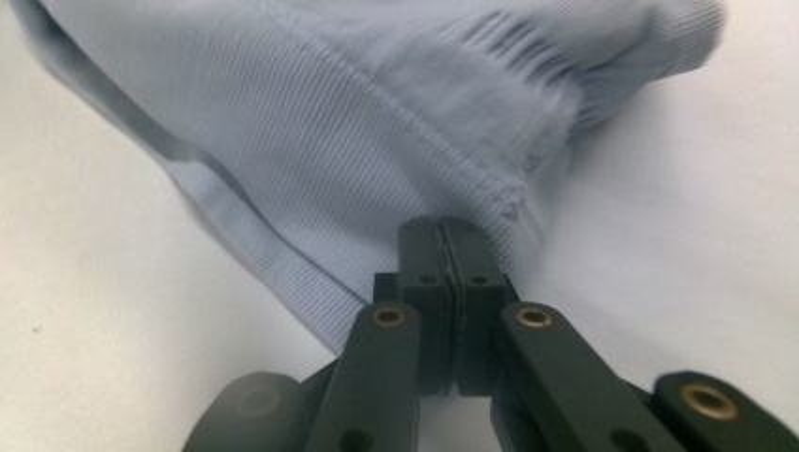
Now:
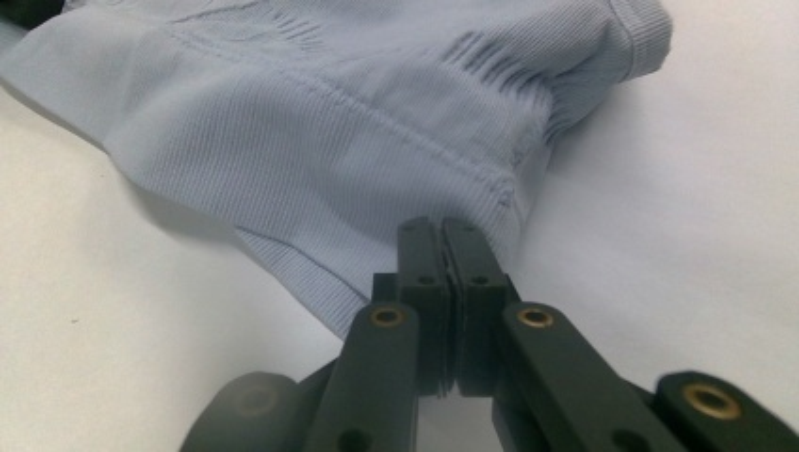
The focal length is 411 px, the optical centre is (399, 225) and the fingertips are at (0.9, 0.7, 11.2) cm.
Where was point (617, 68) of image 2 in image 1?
[656, 63]
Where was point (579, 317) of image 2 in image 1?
[591, 326]
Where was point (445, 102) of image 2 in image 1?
[460, 90]
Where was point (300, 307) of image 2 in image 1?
[296, 319]
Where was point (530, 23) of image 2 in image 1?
[566, 3]
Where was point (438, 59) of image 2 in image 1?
[459, 38]
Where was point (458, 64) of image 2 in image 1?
[483, 46]
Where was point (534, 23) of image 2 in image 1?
[571, 3]
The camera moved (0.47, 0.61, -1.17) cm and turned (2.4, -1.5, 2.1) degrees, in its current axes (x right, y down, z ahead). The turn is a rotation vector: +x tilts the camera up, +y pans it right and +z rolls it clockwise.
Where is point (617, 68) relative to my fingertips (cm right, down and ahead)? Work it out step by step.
In image 1: (656, 63)
Lens distortion: small
Corrected for the turn = (656, 63) rotated by (-2.4, 1.5, -2.1) degrees = (661, 71)
Parallax in x = 661 - 617 = 44 px
Pixels from centre = 661 - 399 = 262 px
Depth = (focal length × move right - pixels from centre × move ahead) / parallax = (411 × 0.47 - 262 × (-1.17)) / 44 = (193.17 - (-306.54)) / 44 = 499.71 / 44 = 11.4 cm
Right of the camera = (x - centre x) × depth / focal length = (617 - 399) × 11.4 / 411 = 6.0 cm
Down from the camera = (y - centre y) × depth / focal length = (68 - 225) × 11.4 / 411 = -4.4 cm
From the fingertips = (right, down, depth) - fingertips = (6.0, -4.4, 11.4) - (0.9, 0.7, 11.2) = (5.1, -5.1, 0.2) cm
Between the fingers? no
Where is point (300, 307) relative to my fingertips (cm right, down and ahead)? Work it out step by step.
In image 1: (296, 319)
Lens distortion: small
Corrected for the turn = (296, 319) rotated by (-2.4, 1.5, -2.1) degrees = (310, 340)
Parallax in y = 340 - 307 = 33 px
Pixels from centre = 340 - 225 = 115 px
Depth = (focal length × move down - pixels from centre × move ahead) / parallax = (411 × 0.61 - 115 × (-1.17)) / 33 = (250.71 - (-134.55)) / 33 = 385.26 / 33 = 11.7 cm
Right of the camera = (x - centre x) × depth / focal length = (300 - 399) × 11.7 / 411 = -2.8 cm
Down from the camera = (y - centre y) × depth / focal length = (307 - 225) × 11.7 / 411 = 2.3 cm
From the fingertips = (right, down, depth) - fingertips = (-2.8, 2.3, 11.7) - (0.9, 0.7, 11.2) = (-3.7, 1.6, 0.5) cm
Between the fingers? maybe
